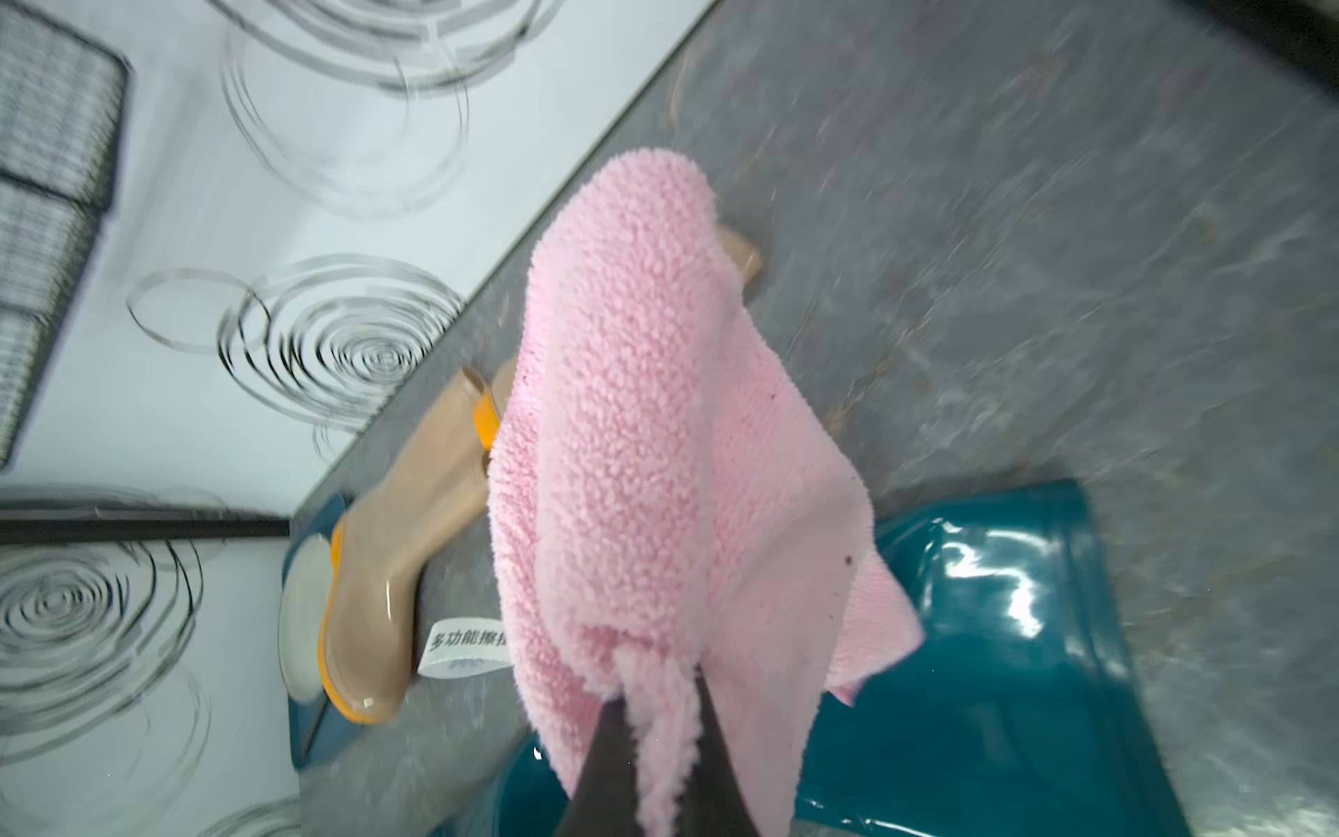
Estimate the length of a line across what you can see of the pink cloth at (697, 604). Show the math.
Real size ≈ 10.9 cm
Opposite edges: (533, 265), (792, 799)
Size in the image = √((792 - 533)² + (799 - 265)²) = 593 px
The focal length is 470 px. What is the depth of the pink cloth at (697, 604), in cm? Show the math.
Distance from the camera = focal length × real size / size in the image = 470 × 10.9 / 593 = 8.6 cm
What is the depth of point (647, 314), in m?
0.08
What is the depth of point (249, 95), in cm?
39.5
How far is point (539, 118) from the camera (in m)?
0.49
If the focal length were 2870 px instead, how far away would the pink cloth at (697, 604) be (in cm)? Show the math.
Distance from the camera = focal length × real size / size in the image = 2870 × 10.9 / 593 = 52.8 cm
